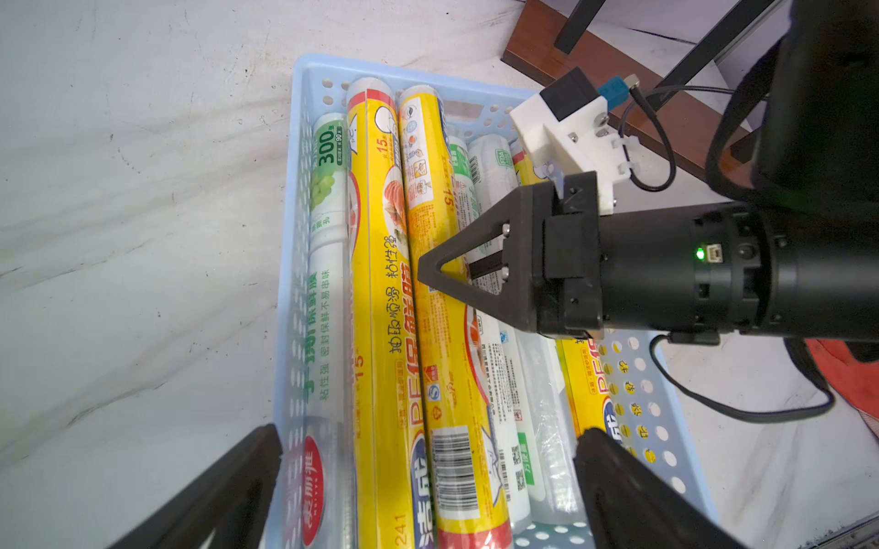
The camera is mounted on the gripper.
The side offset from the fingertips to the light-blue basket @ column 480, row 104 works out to 2 inches to the right.
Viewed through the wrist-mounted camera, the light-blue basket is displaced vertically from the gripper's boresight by 3 inches up.
